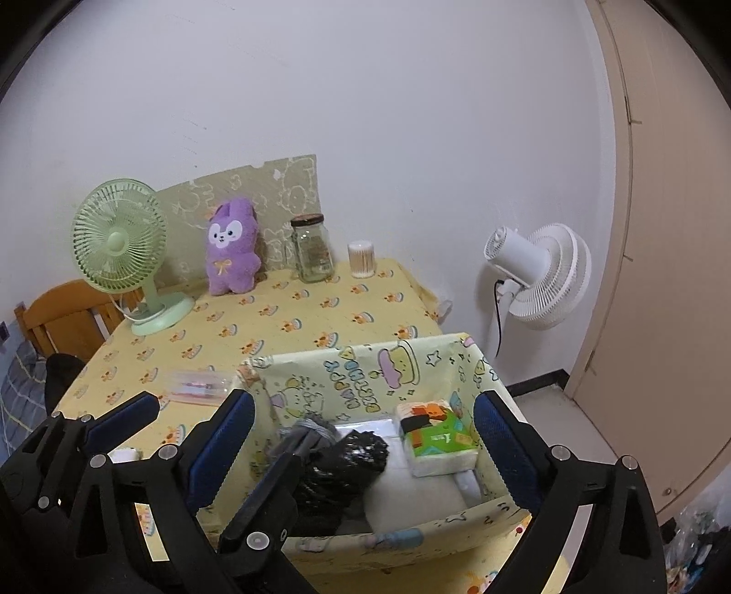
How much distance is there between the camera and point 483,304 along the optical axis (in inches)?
33.53

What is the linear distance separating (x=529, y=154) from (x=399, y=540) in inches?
35.71

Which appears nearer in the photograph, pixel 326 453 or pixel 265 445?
pixel 326 453

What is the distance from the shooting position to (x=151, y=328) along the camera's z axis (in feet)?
1.554

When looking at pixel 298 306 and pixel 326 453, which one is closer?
pixel 326 453

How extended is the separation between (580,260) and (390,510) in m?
0.638

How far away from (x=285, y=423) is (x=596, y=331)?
4.080 feet

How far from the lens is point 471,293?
0.827m

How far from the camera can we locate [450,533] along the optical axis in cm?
9.9

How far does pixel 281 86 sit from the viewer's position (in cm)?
48.1

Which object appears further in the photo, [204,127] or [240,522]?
[204,127]

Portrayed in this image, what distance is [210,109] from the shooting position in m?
0.474

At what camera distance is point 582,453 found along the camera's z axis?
0.808 metres

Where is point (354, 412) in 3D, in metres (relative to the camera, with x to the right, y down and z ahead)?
(-0.008, 0.091, 0.251)

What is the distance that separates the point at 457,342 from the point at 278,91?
0.670m

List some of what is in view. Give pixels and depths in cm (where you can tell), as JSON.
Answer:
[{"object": "glass jar", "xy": [313, 249]}, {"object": "cotton swab tub", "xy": [361, 260], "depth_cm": 59.8}, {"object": "cartoon-print fabric bin", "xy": [365, 379], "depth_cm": 23.8}, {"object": "white floor fan", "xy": [534, 274], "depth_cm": 59.2}, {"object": "black plastic bag", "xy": [342, 461], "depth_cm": 17.0}, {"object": "purple plush bunny", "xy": [230, 246], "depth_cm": 56.2}]

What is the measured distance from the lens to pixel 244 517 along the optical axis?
0.067 m

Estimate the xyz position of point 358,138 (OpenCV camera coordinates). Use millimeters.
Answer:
(-12, -420, 577)
